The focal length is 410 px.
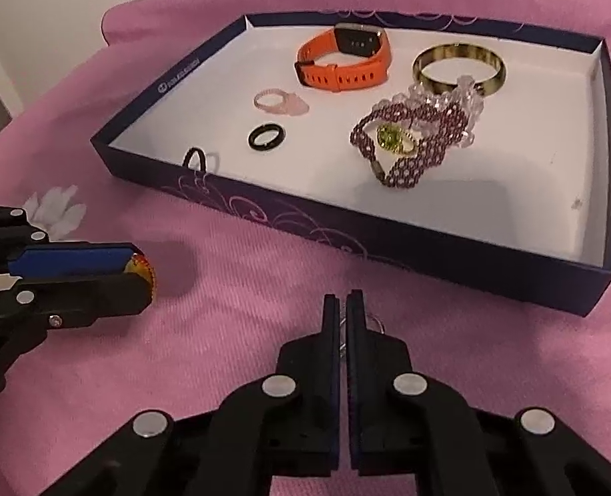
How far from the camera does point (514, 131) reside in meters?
0.194

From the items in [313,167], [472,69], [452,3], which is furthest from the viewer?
[452,3]

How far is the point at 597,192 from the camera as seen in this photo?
15.4 cm

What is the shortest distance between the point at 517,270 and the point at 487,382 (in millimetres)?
41

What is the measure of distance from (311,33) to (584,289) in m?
0.280

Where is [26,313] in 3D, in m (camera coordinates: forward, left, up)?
(0.114, 0.095, -0.024)

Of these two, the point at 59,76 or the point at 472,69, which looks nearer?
the point at 472,69

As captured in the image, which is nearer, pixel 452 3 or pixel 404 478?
pixel 404 478

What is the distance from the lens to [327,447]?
6.9cm

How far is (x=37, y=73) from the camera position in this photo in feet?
2.879

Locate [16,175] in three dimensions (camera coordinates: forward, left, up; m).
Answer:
(0.322, 0.285, 0.062)

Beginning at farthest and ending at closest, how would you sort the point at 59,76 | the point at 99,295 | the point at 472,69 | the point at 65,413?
the point at 59,76 > the point at 472,69 > the point at 65,413 > the point at 99,295

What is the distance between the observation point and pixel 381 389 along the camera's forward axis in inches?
3.24

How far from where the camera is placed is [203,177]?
190mm

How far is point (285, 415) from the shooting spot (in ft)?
0.252

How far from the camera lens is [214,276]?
0.188 metres

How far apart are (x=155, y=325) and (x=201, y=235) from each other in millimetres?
54

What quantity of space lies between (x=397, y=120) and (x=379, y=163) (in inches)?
0.98

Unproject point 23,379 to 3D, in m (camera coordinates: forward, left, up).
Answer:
(0.176, 0.154, -0.075)

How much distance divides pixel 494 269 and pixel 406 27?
0.681 feet

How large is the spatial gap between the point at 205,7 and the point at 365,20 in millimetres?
253

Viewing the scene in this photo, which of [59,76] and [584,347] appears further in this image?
[59,76]

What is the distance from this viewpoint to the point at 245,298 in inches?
6.97
